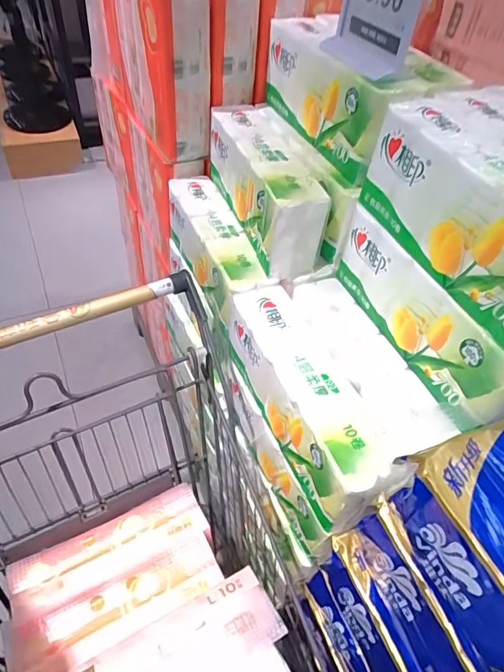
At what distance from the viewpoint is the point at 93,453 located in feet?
2.168

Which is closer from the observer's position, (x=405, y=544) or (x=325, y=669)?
(x=405, y=544)

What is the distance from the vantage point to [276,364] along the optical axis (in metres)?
0.631

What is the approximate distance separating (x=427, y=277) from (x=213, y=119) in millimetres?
524

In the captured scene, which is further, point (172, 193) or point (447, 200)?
point (172, 193)

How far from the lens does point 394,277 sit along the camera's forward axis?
24.89 inches

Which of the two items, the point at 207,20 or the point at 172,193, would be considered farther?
the point at 172,193

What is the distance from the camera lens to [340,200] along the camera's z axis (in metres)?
0.692

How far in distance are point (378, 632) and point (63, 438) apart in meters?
0.462

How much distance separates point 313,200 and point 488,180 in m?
0.251

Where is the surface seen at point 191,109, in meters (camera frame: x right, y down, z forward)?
(-0.114, -0.431, 0.854)

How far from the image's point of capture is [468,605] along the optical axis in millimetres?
387

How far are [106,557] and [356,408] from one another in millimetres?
426

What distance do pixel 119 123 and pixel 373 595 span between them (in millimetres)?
1137

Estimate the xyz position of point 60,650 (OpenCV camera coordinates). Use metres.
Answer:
(-0.244, 0.401, 0.573)

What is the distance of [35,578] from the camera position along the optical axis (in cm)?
63.5

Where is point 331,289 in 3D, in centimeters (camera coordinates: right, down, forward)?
(13.1, -7.8, 74.4)

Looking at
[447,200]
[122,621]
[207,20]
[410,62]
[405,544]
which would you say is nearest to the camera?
[405,544]

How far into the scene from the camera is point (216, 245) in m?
0.810

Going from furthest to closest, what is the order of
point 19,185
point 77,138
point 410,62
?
point 77,138 → point 19,185 → point 410,62

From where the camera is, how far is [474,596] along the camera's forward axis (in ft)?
1.231

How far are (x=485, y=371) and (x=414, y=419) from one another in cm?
11.1

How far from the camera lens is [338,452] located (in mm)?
544
